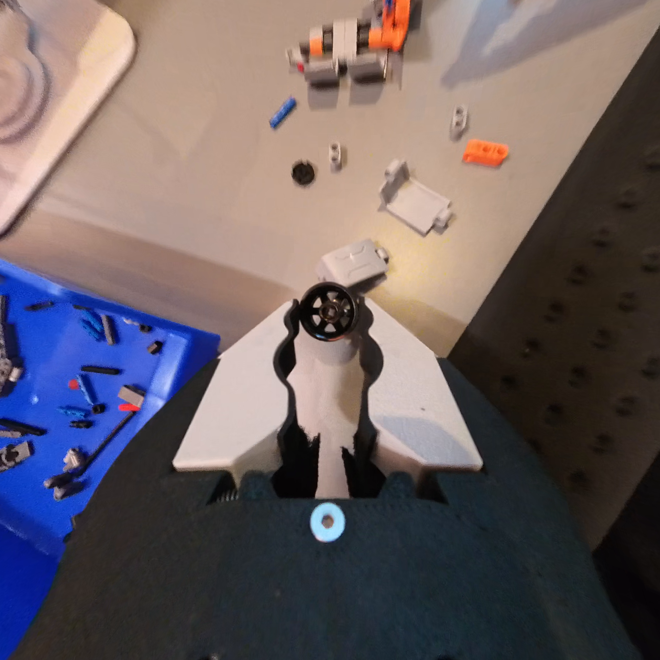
Q: Is the black spoked wheel at pixel [327, 312] in front of the surface at [272, 315], as seen from the camera? Return a boolean.
A: false
Q: which of the surface at [3, 173] and the surface at [478, 397] does the camera see from farther away
A: the surface at [3, 173]
Q: From the camera, how far is the surface at [222, 288]? (in centimeters)
A: 19.8 cm
Q: Which has the larger depth value, the surface at [565, 557] or the surface at [503, 239]?
A: the surface at [503, 239]
Q: The surface at [556, 427] is how far from the camera? (in centimeters)
A: 13.4 cm
Q: Measure the straight-line distance from the surface at [222, 288] to the black spoked wheel at pixel [327, 312]. (in centimeters)
A: 9.5 cm
